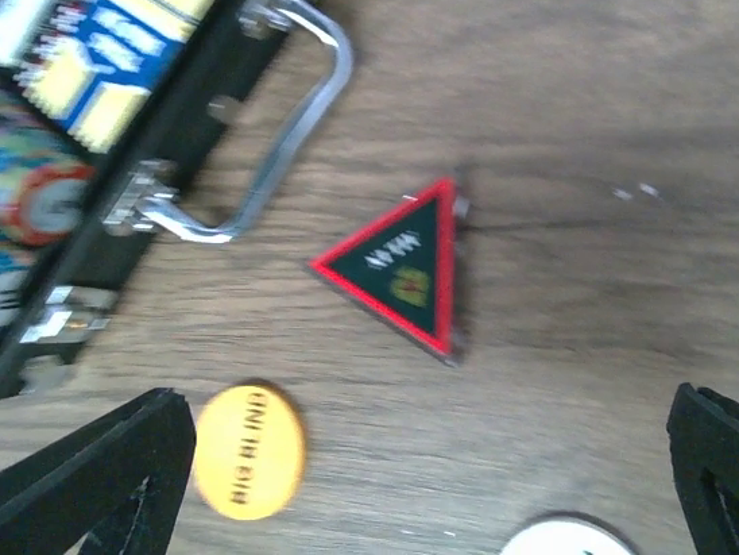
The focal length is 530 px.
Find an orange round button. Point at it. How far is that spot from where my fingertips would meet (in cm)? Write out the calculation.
Where the fingertips would meet: pixel (429, 421), depth ≈ 9.5 cm
Orange round button: pixel (251, 443), depth ≈ 19.4 cm
Ahead = object depth - fingertip depth = 19.4 - 9.5 = 9.9 cm
Right of the fingertips ≈ -6.4 cm
Down from the fingertips ≈ 4.4 cm
Total distance = sqrt(ahead^2 + right^2 + down^2) = sqrt(9.9^2 + (-6.4)^2 + 4.4^2) = 12.6 cm
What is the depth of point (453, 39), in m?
0.205
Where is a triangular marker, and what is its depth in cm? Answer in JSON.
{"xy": [394, 268], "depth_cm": 18.3}
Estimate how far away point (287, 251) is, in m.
0.209
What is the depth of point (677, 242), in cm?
16.5
